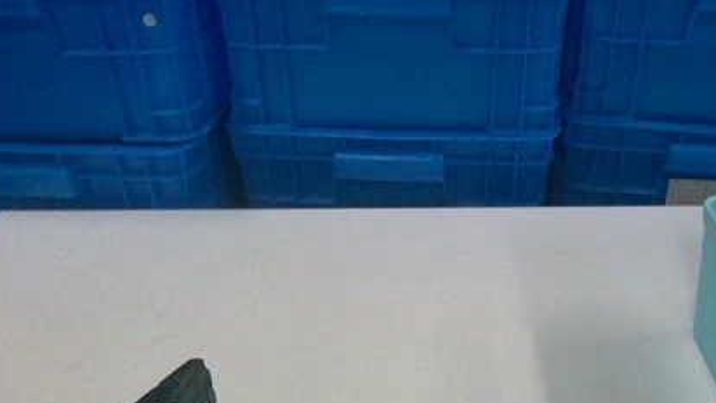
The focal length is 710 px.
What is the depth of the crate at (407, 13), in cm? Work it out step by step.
True size ≈ 28.6 cm
Opposite edges: (223, 13), (563, 13)
Apparent size = 563 - 223 = 340 px
Distance = focal length * true size / apparent size = 710 * 28.6 / 340 = 59.7 cm
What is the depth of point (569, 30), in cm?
65.8
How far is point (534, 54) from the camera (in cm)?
60.7
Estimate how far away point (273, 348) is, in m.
0.47
